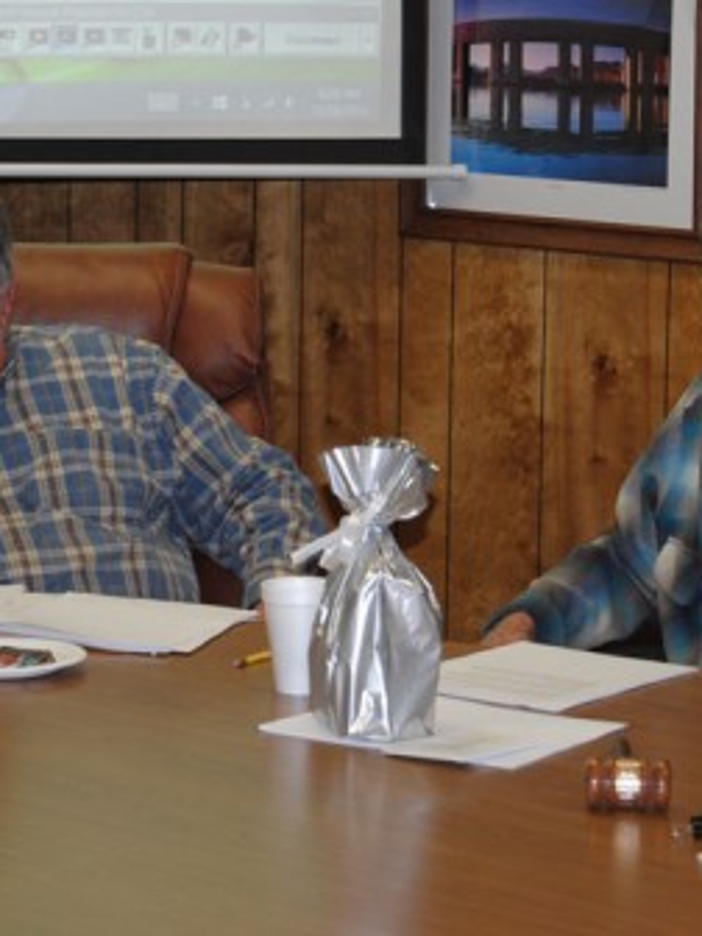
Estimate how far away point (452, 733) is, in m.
2.980
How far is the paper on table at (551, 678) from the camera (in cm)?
321.3
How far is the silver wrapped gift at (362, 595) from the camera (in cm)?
296.8
